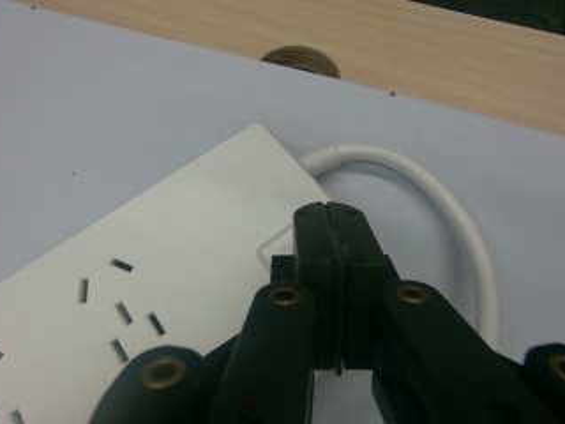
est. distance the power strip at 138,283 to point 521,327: 0.136 m.
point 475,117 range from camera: 0.177 m.
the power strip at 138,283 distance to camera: 0.124 m.
